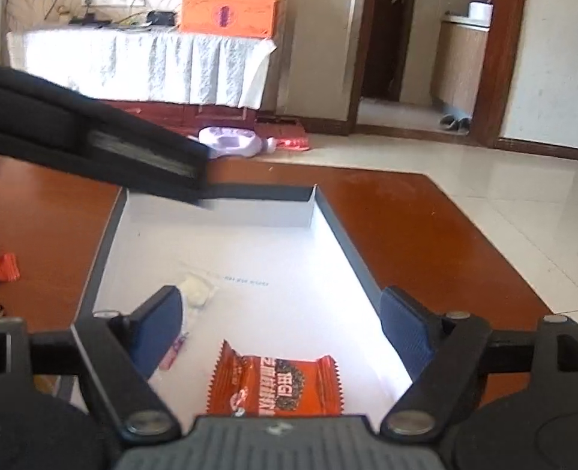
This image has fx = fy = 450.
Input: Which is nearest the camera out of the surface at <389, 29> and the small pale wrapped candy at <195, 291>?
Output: small pale wrapped candy at <195, 291>
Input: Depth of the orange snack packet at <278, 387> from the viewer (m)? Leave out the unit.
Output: 0.21
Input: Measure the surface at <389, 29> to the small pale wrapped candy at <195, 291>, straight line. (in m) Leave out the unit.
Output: 3.72
